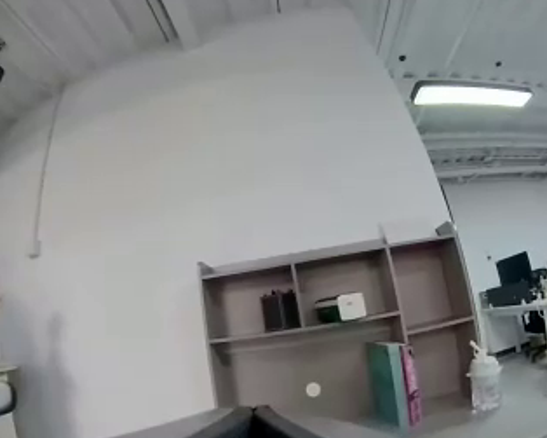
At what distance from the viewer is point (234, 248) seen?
100.3 centimetres

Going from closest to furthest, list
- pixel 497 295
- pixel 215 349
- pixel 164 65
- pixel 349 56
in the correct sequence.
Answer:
pixel 215 349 → pixel 349 56 → pixel 164 65 → pixel 497 295

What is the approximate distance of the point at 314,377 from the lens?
0.800 meters

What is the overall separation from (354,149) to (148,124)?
101.7cm

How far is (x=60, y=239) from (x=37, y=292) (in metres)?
0.305

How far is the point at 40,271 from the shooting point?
3.505 ft

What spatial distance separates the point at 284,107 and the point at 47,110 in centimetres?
171.5

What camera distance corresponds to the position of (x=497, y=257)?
341.4 centimetres

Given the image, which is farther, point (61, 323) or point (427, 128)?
point (427, 128)

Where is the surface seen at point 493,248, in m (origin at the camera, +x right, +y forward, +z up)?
(3.409, 3.470, -0.300)

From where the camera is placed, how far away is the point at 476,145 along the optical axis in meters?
3.000

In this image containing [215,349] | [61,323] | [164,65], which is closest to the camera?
[215,349]

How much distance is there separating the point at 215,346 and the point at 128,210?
29.45 inches

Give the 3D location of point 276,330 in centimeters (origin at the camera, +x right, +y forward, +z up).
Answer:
(1.2, 77.7, -34.9)

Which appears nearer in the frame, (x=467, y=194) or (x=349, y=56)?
(x=349, y=56)

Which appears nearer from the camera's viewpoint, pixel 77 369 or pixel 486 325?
pixel 77 369

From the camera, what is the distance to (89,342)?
912 millimetres

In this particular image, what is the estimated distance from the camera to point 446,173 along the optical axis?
3.729 metres

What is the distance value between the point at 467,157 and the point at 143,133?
14.038ft

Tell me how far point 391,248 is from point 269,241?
0.436 metres

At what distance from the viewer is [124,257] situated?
1040 mm

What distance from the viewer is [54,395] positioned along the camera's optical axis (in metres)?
0.827

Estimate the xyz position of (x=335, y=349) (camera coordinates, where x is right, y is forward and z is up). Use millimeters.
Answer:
(223, 829, -445)
